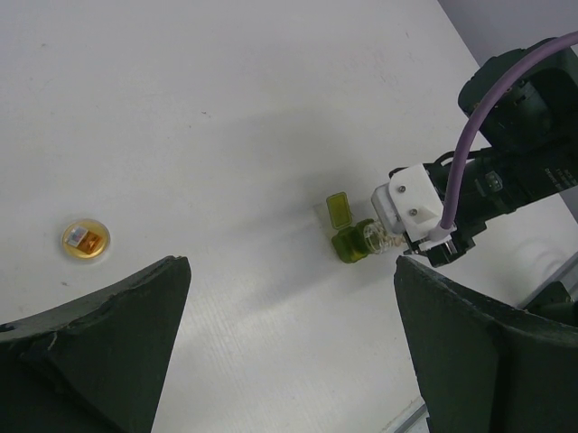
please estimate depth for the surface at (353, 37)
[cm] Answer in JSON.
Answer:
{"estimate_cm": 58.6}
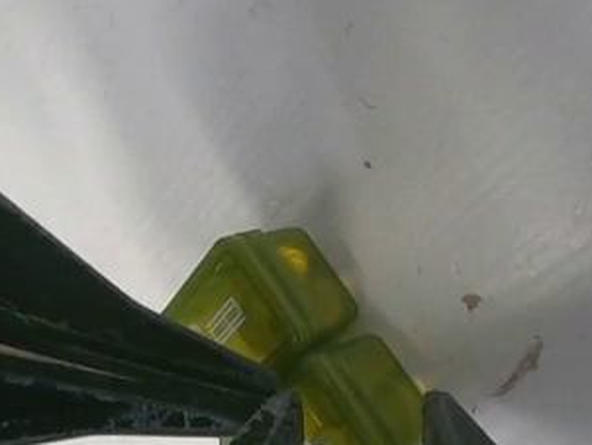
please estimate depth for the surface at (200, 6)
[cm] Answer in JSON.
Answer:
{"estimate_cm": 18.3}
